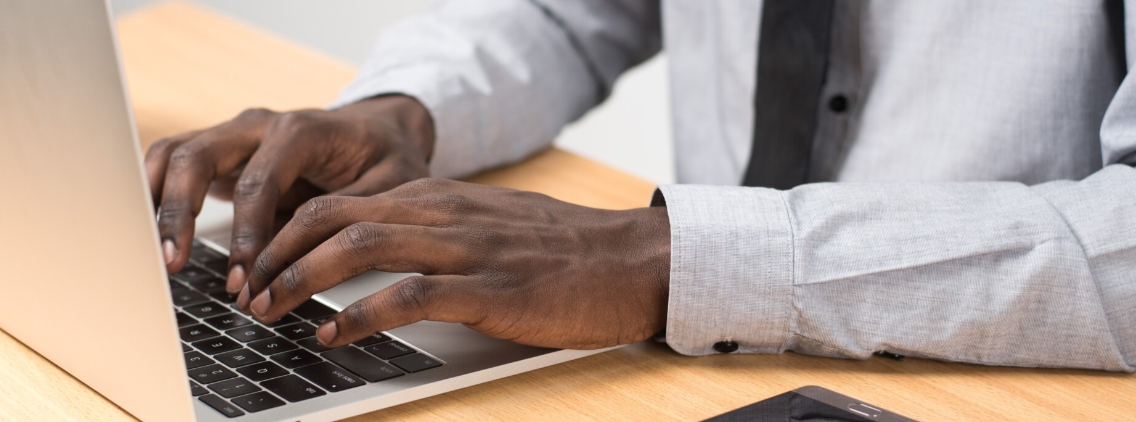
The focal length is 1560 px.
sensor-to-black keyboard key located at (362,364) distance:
24.8 inches
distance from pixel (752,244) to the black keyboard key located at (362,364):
6.8 inches
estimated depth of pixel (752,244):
26.2 inches
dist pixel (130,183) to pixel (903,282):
12.8 inches
